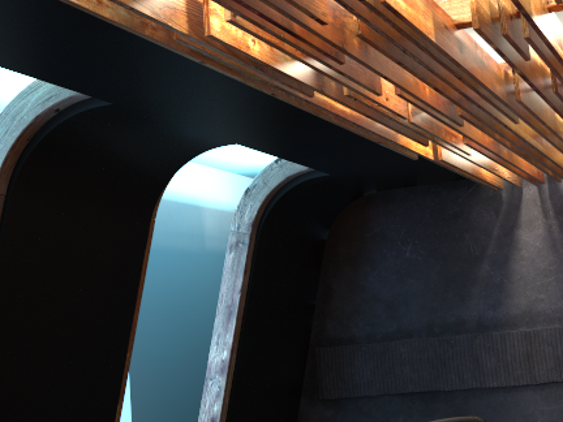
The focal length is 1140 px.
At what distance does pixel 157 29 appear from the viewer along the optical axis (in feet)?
14.2

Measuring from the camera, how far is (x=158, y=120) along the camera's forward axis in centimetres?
635

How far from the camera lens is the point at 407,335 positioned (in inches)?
400

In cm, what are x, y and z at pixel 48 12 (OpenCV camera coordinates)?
(-87, -75, 425)

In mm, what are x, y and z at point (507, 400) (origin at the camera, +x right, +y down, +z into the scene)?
(1894, 1571, 9789)

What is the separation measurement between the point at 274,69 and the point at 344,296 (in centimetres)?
569

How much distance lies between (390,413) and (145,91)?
17.5ft

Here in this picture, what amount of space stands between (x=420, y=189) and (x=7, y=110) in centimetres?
503

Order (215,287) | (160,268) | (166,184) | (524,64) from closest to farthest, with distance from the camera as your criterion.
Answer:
(524,64) < (166,184) < (160,268) < (215,287)

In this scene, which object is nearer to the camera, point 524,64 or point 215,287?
point 524,64

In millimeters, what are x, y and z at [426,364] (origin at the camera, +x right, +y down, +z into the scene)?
(1254, 1304, 10049)

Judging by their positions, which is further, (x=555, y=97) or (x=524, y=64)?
(x=555, y=97)

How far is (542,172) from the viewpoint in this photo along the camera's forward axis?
961 centimetres

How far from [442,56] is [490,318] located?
5.20 m

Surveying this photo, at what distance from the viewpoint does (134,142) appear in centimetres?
668

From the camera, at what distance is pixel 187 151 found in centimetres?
720

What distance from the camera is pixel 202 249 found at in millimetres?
10907

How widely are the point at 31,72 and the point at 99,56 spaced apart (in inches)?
14.7

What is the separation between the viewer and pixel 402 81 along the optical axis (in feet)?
17.9

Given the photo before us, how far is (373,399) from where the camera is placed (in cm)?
1023

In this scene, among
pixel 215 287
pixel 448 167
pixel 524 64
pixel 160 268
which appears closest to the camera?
pixel 524 64

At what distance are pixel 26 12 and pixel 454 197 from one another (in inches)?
252

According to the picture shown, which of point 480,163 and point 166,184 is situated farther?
point 480,163
